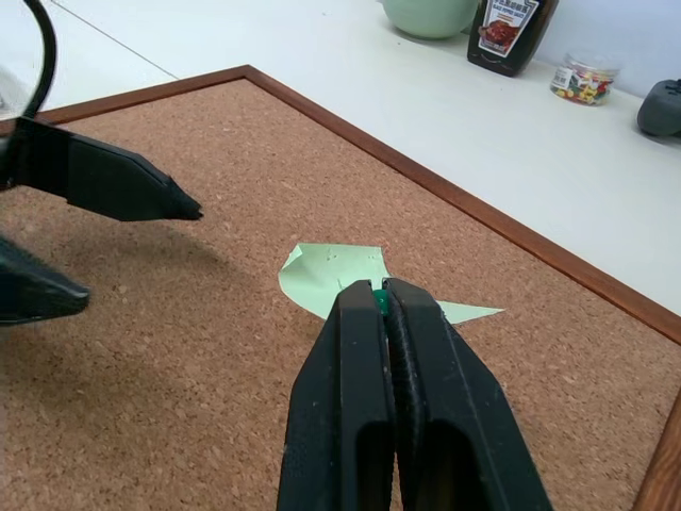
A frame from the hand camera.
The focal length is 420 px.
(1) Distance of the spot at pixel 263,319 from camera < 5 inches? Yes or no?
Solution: no
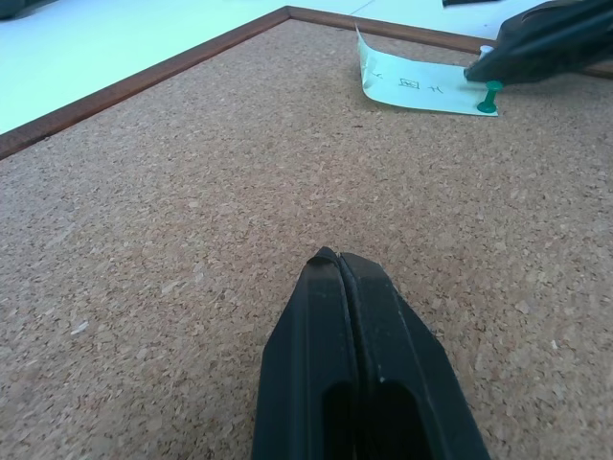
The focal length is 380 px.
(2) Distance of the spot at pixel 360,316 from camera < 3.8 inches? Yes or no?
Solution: yes
